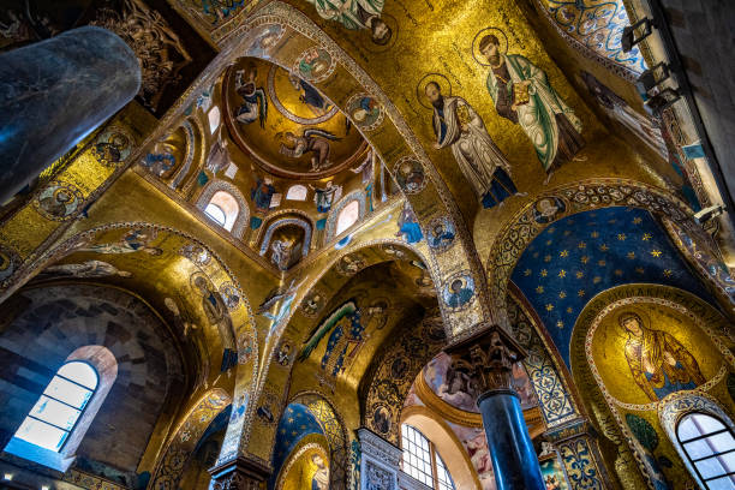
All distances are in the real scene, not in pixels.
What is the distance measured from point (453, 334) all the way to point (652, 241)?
3859mm

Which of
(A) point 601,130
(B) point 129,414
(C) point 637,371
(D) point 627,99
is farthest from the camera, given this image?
(B) point 129,414

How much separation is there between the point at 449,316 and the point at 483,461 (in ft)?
30.3

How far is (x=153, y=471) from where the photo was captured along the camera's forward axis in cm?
913

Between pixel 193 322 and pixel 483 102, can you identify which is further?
pixel 193 322

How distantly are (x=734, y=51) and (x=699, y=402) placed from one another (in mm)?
7553

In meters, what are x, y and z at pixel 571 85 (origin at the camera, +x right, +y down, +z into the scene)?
(2.88, -2.25, 6.17)

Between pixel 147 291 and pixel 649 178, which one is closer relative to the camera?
pixel 649 178

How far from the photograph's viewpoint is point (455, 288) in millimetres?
6336

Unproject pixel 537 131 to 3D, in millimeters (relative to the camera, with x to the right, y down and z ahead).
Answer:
(2606, -1741, 6688)

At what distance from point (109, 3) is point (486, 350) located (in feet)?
17.7

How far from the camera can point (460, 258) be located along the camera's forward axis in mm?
6582

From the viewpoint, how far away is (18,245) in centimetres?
504

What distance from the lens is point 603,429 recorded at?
282 inches

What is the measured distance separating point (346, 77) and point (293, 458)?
26.3ft

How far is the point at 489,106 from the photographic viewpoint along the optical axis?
6.85 m

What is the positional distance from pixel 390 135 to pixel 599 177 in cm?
329

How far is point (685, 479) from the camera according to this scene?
22.0ft

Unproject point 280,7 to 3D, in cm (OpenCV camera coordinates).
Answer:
(-125, -340, 625)

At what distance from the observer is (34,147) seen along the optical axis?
89.1 inches

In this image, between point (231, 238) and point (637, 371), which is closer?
point (637, 371)

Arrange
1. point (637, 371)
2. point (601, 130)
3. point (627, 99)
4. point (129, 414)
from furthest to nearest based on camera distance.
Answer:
1. point (129, 414)
2. point (637, 371)
3. point (601, 130)
4. point (627, 99)

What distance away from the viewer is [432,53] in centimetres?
675
